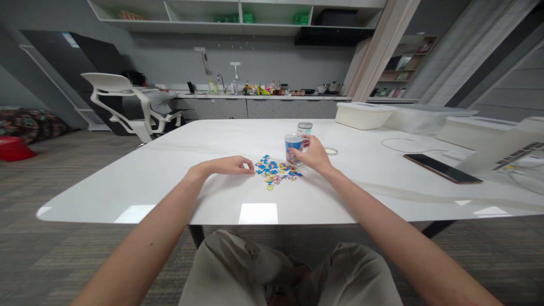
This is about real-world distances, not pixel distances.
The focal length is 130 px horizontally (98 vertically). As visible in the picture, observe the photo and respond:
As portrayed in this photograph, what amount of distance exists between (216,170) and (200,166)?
0.034 m

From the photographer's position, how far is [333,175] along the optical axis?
28.5 cm

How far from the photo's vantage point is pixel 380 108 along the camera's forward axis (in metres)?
0.691

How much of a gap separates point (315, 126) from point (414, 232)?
83.7 centimetres

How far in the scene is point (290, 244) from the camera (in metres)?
0.761

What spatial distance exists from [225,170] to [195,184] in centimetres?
6.9

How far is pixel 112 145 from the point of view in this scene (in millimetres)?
1848

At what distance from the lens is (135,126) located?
150.7 centimetres

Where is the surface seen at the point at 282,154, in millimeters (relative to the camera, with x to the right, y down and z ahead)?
(44, 6, 473)

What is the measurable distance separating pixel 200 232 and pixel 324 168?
0.645m

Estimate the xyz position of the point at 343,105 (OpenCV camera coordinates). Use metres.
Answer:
(0.440, -0.379, 0.789)

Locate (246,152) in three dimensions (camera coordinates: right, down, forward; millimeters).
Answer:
(-81, -4, 471)

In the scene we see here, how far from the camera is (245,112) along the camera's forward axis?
6.934ft

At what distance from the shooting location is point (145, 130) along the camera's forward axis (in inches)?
61.30

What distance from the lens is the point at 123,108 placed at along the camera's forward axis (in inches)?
59.51

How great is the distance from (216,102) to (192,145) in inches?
74.37

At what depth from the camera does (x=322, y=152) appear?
0.328m
